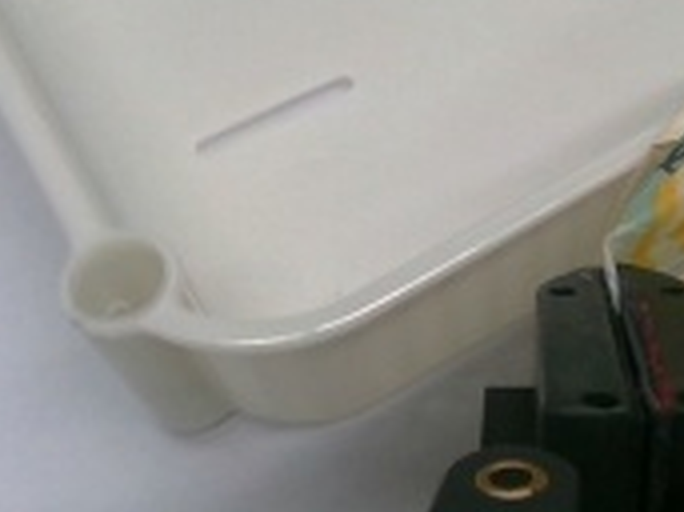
Please report the distance between the lens and the tray at (130,294). (in inches) Answer in a sentence.
=> The estimated depth of the tray at (130,294) from the camera is 4.9 inches.
Which of the point at (50,146) and the point at (422,26) is at the front, depth-wise? Answer in a sentence.
=> Depth-wise, of the point at (50,146) and the point at (422,26), the nearer is the point at (50,146).
Do you think the point at (318,70) or the point at (498,262) is closer to the camera? Answer in a sentence.
=> Weighing the point at (318,70) against the point at (498,262) for camera distance, the nearer is the point at (498,262).
Need depth of the point at (74,66) from the camera. (in inches) Answer in a sentence.
=> The point at (74,66) has a depth from the camera of 8.0 inches.
Tell me the distance from the camera to the point at (294,214). (in inches) Answer in a sentence.
=> The camera depth at the point at (294,214) is 6.9 inches.
